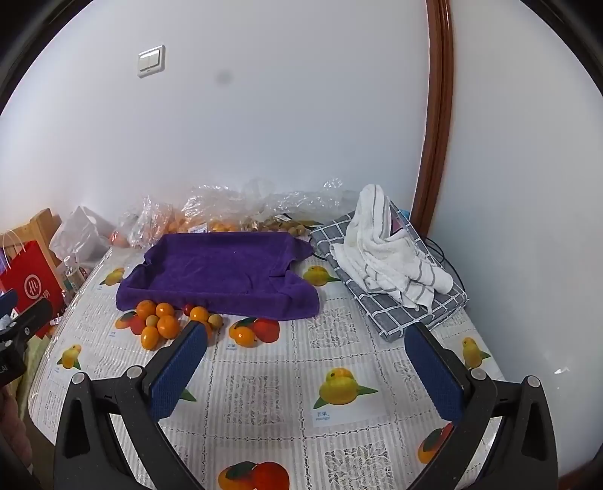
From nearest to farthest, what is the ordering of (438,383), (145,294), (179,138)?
(438,383), (145,294), (179,138)

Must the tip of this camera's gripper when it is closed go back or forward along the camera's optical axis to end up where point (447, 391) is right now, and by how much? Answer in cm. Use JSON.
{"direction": "back", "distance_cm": 7.0}

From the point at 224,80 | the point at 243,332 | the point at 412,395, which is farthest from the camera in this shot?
the point at 224,80

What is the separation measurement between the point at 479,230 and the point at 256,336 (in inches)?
20.91

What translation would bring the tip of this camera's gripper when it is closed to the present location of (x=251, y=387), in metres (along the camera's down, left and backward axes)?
(0.141, 0.075, -0.143)

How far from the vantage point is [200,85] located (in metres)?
0.433

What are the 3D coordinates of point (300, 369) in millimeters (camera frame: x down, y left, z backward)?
(161, 8, -301)

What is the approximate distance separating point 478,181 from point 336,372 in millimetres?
517

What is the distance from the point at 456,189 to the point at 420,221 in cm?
18.1

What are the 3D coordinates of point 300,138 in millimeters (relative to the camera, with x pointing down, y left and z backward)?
(-306, 15, -549)

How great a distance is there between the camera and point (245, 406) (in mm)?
247

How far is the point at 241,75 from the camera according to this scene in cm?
43.5

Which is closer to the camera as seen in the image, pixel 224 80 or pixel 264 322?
pixel 264 322

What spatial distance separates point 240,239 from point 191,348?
459 mm

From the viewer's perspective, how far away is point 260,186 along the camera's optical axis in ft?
1.775

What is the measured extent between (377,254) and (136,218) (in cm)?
61.2

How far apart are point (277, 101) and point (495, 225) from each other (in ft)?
1.953

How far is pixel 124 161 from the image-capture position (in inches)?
19.97

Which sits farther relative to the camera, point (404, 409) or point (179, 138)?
point (179, 138)

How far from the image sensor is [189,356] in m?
0.084

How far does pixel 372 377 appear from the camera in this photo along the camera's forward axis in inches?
11.39

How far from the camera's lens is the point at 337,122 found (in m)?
0.531

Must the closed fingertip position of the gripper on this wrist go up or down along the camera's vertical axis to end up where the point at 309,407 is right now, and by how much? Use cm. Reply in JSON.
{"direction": "down", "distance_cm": 15.7}

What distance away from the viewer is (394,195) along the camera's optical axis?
0.660 metres

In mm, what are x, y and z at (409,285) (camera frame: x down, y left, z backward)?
(51, -180, -375)

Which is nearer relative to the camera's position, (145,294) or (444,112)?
(145,294)

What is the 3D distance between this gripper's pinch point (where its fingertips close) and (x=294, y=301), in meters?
0.249
